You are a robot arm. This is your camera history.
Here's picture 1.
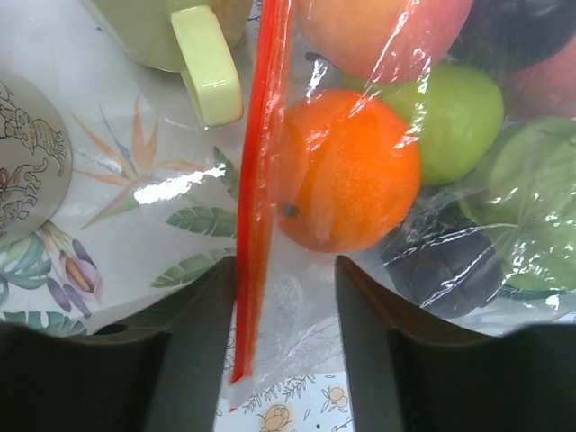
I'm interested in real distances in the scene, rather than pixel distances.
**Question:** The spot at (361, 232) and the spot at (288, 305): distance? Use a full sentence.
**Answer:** The Euclidean distance from the spot at (361, 232) to the spot at (288, 305) measures 9.1 cm.

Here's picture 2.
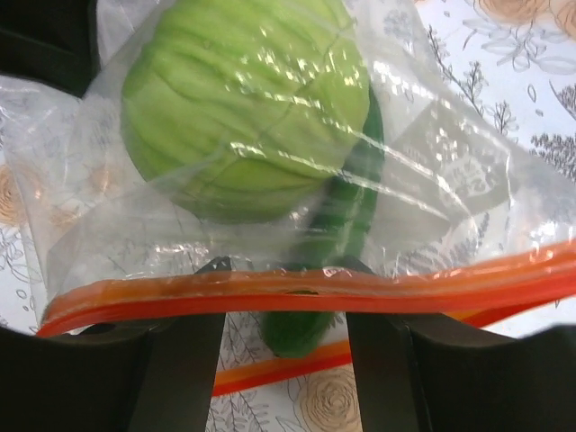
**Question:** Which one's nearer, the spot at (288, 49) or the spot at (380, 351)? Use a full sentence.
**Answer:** The spot at (288, 49) and the spot at (380, 351) differ in depth, and the closer of them is the spot at (380, 351).

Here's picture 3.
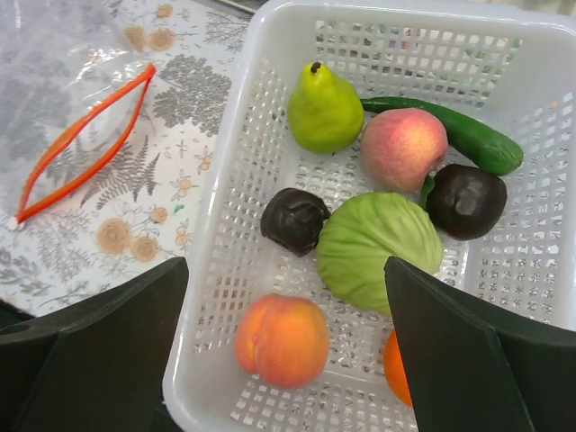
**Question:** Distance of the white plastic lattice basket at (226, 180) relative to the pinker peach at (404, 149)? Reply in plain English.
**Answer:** Straight-line distance, the pinker peach at (404, 149) to the white plastic lattice basket at (226, 180): 14.3 cm.

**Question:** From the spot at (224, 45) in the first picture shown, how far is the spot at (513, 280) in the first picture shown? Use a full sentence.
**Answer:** From the spot at (224, 45) in the first picture shown to the spot at (513, 280) in the first picture shown it is 17.5 cm.

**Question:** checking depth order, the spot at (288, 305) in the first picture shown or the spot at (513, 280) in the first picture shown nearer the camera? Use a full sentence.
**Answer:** Of the spot at (288, 305) in the first picture shown and the spot at (513, 280) in the first picture shown, the shallower in depth is the spot at (513, 280) in the first picture shown.

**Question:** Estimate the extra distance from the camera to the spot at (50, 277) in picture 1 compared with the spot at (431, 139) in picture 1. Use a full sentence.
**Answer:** Relative to the camera, the spot at (50, 277) in picture 1 is deeper than the spot at (431, 139) in picture 1 by 3.5 cm.

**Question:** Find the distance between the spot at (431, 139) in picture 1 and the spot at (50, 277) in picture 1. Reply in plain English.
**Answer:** Straight-line distance, the spot at (431, 139) in picture 1 to the spot at (50, 277) in picture 1: 22.3 cm.

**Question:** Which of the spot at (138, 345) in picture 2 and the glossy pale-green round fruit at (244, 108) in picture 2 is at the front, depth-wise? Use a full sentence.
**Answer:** When the spot at (138, 345) in picture 2 and the glossy pale-green round fruit at (244, 108) in picture 2 are compared by distance to the camera, the closer is the spot at (138, 345) in picture 2.

